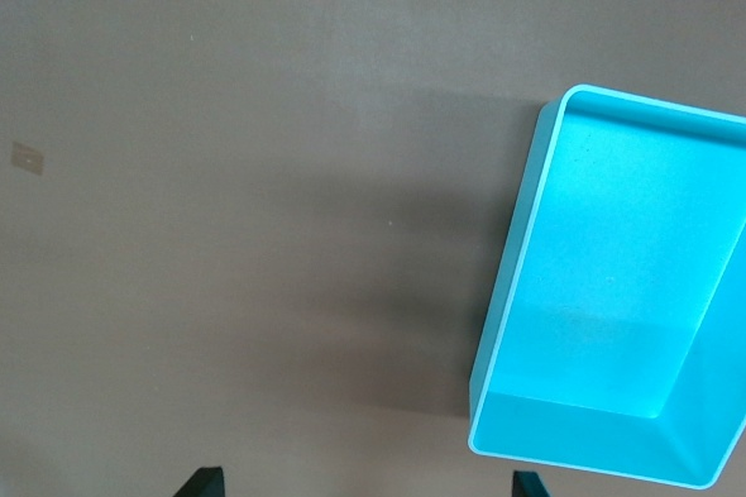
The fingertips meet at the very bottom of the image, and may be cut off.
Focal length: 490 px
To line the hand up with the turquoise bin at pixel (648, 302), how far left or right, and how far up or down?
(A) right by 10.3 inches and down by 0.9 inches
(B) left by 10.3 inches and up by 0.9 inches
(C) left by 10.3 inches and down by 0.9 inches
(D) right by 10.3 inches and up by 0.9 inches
D
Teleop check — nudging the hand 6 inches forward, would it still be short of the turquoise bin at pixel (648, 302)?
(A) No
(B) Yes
B
